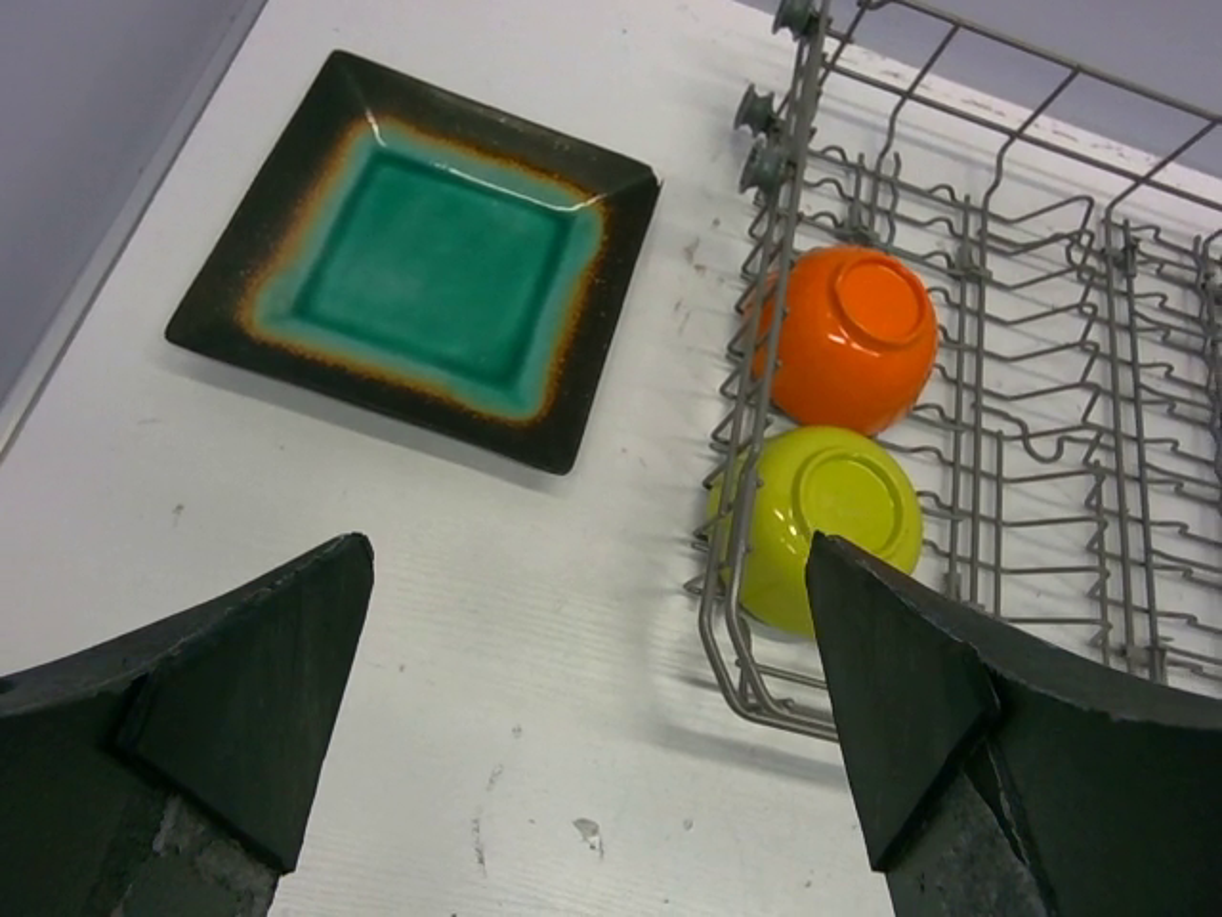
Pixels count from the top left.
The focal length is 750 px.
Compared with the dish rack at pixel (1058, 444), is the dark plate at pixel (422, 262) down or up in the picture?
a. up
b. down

a.

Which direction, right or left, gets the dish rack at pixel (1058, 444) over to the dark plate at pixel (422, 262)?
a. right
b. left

b.

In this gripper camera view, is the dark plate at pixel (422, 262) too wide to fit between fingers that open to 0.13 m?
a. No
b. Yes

b.

